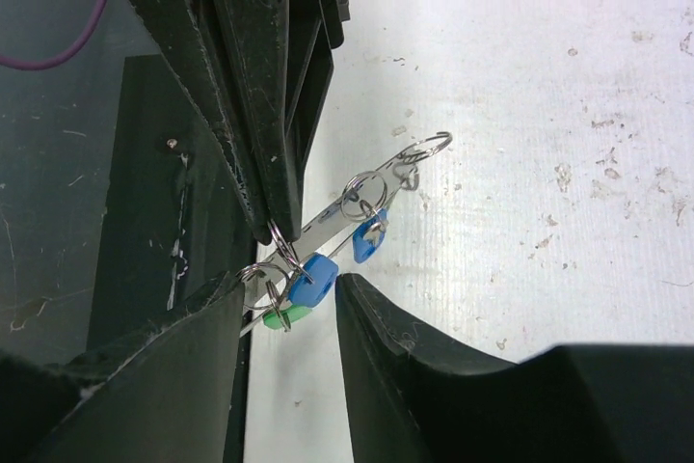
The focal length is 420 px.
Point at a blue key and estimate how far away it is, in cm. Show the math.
Pixel: (306, 294)
Edge pixels: (302, 305), (327, 257)
Size in pixels = √((327 − 302)² + (305 − 257)²) = 54 px
Actual size ≈ 2.2 cm
Depth = focal length × actual size ÷ size in pixels = 420 × 2.2 ÷ 54 = 17.1 cm
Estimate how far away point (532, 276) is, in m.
0.293
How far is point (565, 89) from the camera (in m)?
0.315
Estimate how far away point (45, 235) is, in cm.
36.3
